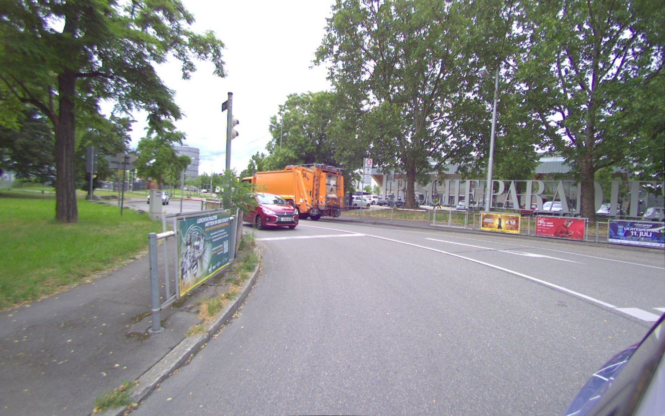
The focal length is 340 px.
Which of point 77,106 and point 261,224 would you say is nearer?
point 77,106

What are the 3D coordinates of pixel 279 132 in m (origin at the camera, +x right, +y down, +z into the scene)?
(-5.42, -7.61, 38.30)

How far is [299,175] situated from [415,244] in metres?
12.9

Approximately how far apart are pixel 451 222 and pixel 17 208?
63.0 feet

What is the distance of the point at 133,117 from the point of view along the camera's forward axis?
991 centimetres

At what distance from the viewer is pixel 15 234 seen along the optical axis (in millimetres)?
7352

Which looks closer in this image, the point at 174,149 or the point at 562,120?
the point at 562,120

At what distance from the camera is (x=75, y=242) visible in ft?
21.8

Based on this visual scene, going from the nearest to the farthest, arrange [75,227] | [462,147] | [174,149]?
[75,227]
[462,147]
[174,149]

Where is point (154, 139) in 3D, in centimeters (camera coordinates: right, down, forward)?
(-2810, -1000, 5568)

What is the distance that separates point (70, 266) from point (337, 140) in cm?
2229

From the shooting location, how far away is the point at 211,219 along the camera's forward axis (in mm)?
4893

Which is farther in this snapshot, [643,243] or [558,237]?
[558,237]

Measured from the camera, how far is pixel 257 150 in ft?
163

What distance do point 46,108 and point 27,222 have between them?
3.14 m

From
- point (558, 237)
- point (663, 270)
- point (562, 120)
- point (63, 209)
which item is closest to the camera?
point (663, 270)

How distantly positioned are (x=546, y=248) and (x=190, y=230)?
410 inches

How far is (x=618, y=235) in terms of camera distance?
1395 cm

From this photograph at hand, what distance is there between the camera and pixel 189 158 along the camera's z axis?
60200mm

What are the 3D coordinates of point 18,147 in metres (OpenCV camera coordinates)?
(-17.90, -3.15, 19.88)

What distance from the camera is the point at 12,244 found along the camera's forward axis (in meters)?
6.14

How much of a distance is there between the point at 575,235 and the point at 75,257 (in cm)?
1766

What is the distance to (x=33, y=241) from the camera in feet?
21.7
